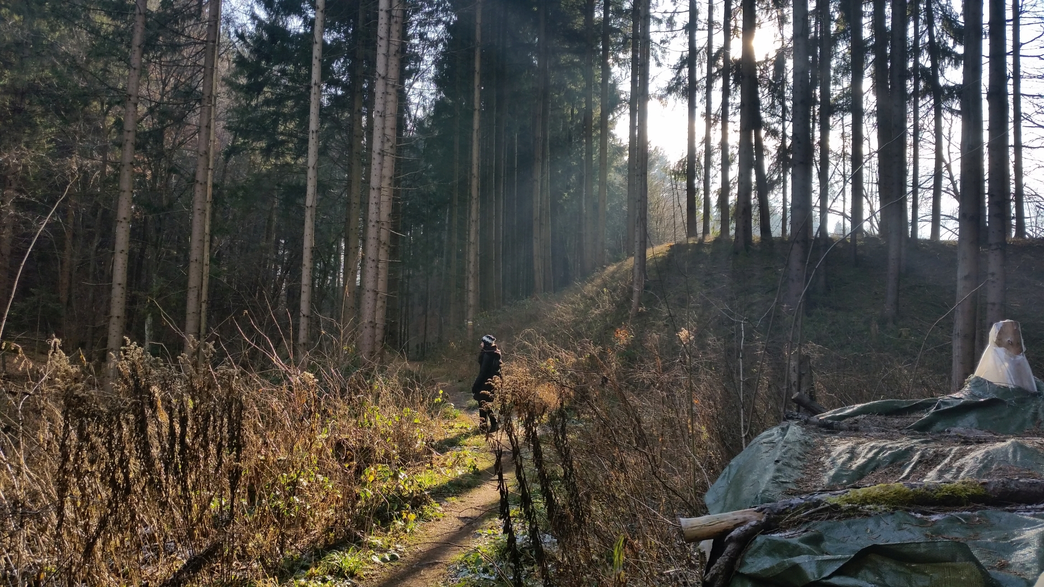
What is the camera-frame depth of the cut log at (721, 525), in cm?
285.0
